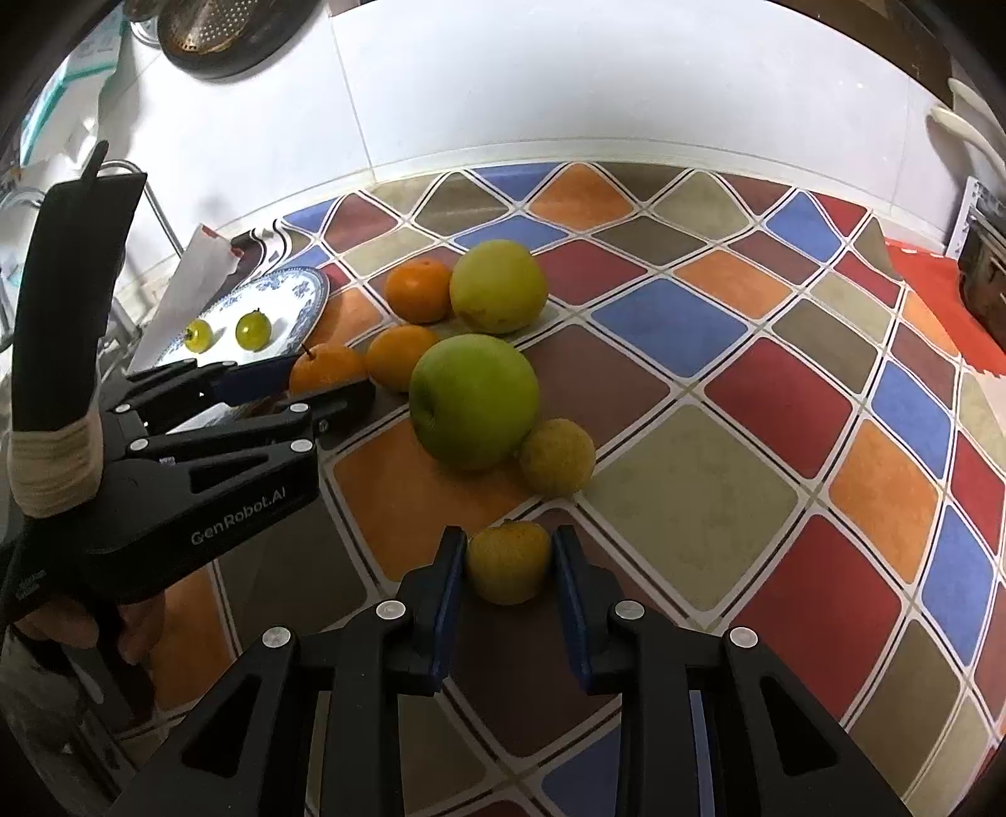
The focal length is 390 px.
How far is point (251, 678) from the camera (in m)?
0.05
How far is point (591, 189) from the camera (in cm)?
27.9
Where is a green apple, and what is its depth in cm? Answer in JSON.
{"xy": [473, 389], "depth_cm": 12.4}
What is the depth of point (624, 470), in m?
0.15
